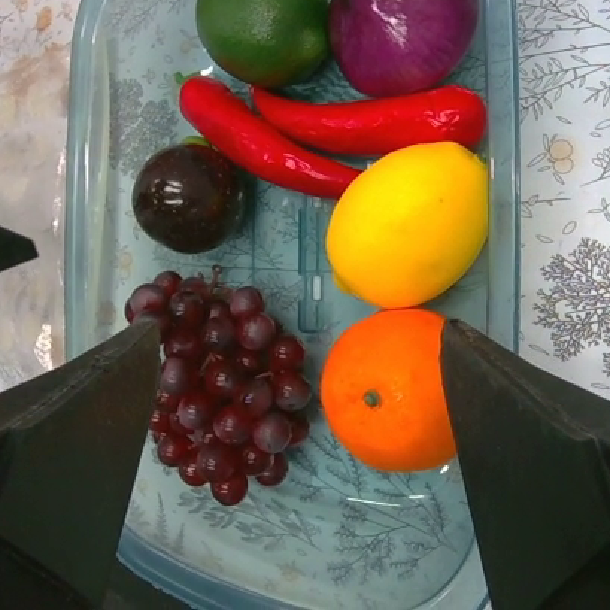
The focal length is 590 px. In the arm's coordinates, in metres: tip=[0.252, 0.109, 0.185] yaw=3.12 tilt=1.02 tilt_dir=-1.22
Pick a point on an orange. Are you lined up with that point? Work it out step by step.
Orange: at (382, 382)
Going straight down, the gripper lands at: (478, 310)
Error right in the image ≈ -0.022 m
Error up in the image ≈ -0.028 m
Image right, in the arm's axes = (cos(yaw), sin(yaw)) = (cos(3.12), sin(3.12)) = (-1.000, 0.022)
Image up, in the arm's axes = (-sin(yaw), cos(yaw)) = (-0.022, -1.000)
Move = error right × image right + error up × image up = -0.022 × (-1.000, 0.022) + (-0.028) × (-0.022, -1.000) = (0.023, 0.028) m
Goal = tip + move = (0.252, 0.109) + (0.023, 0.028) = (0.275, 0.137) m
Distance to move = √(0.023² + 0.028²) = 0.036 m
Lined up (within 0.02 m)? 0.036 ≥ 0.02, so no
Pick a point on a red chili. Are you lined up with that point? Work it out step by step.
Red chili: at (246, 139)
Going straight down, the gripper lands at: (478, 310)
Error right in the image ≈ -0.113 m
Error up in the image ≈ 0.092 m
Image right, in the arm's axes = (cos(yaw), sin(yaw)) = (cos(3.12), sin(3.12)) = (-1.000, 0.022)
Image up, in the arm's axes = (-sin(yaw), cos(yaw)) = (-0.022, -1.000)
Move = error right × image right + error up × image up = -0.113 × (-1.000, 0.022) + 0.092 × (-0.022, -1.000) = (0.111, -0.094) m
Goal = tip + move = (0.252, 0.109) + (0.111, -0.094) = (0.363, 0.015) m
Distance to move = √(0.111² + (-0.094)²) = 0.145 m
Lined up (within 0.02 m)? 0.145 ≥ 0.02, so no
